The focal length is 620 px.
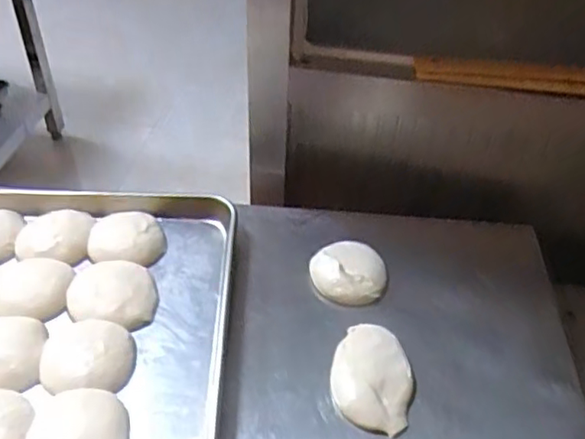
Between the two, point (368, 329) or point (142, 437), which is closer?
point (142, 437)

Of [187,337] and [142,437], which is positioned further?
[187,337]

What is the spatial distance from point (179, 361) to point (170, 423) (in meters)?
0.06

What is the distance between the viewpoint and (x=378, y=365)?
555mm

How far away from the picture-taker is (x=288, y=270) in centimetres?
65.6

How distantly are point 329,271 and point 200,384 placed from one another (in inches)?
6.70

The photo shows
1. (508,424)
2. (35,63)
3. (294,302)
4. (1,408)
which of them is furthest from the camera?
(35,63)

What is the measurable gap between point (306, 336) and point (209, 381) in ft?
0.33

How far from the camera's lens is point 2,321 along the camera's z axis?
23.10 inches

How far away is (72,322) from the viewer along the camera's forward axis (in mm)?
583

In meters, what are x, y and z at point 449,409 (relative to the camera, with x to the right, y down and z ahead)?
(0.145, 0.176, 0.574)

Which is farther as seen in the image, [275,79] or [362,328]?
[275,79]

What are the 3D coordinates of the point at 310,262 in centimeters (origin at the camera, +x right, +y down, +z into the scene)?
(1.9, 4.5, 64.9)

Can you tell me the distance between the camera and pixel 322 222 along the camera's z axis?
2.316 feet

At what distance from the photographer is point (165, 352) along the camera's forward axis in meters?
0.58

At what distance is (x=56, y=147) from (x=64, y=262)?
1.33m

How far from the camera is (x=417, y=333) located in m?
0.64

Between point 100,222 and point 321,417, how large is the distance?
0.32m

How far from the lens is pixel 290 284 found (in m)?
0.64

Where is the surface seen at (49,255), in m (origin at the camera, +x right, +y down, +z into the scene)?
(-0.249, 0.036, 0.634)

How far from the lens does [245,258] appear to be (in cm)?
66.0

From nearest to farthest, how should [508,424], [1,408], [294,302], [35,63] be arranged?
[1,408] → [508,424] → [294,302] → [35,63]

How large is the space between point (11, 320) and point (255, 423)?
256mm
